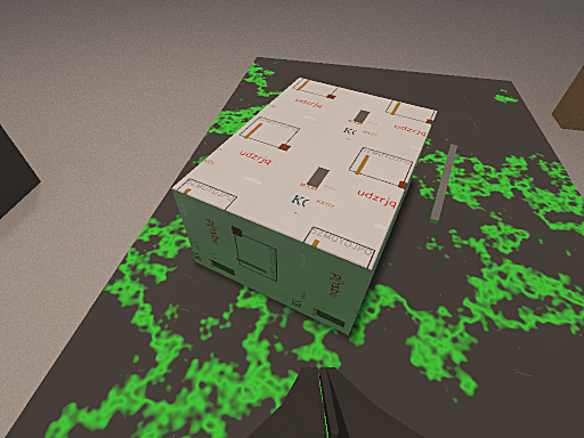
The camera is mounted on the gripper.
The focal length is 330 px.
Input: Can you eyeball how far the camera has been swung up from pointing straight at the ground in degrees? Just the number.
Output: 43
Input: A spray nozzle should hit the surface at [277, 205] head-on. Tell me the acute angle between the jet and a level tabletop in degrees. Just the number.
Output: 90
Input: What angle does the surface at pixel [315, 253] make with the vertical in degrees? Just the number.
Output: 1
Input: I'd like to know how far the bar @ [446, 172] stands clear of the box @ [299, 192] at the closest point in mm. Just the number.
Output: 34
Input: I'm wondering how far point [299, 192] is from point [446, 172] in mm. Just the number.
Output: 261
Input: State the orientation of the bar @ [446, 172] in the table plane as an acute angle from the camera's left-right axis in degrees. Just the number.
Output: 64
